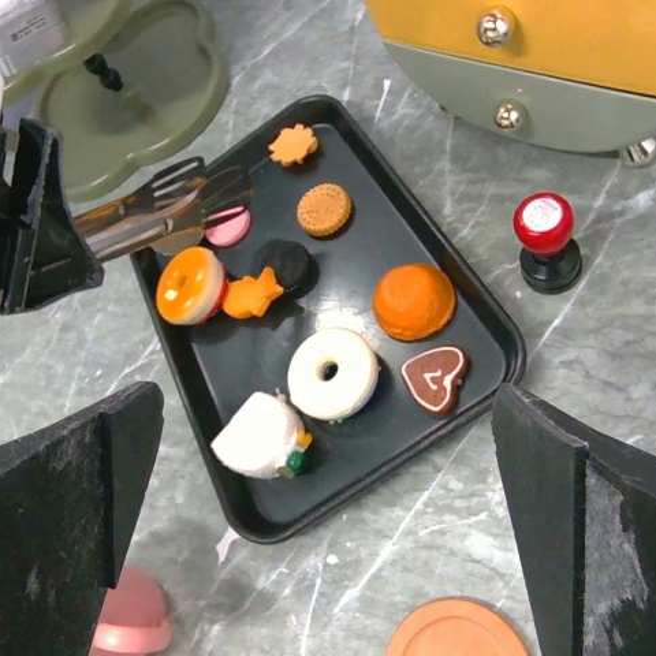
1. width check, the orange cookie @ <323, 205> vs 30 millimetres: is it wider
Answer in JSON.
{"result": true}
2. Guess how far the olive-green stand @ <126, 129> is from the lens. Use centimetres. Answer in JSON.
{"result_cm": 65.2}
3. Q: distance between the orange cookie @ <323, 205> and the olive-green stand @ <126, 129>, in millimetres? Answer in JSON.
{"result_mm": 290}
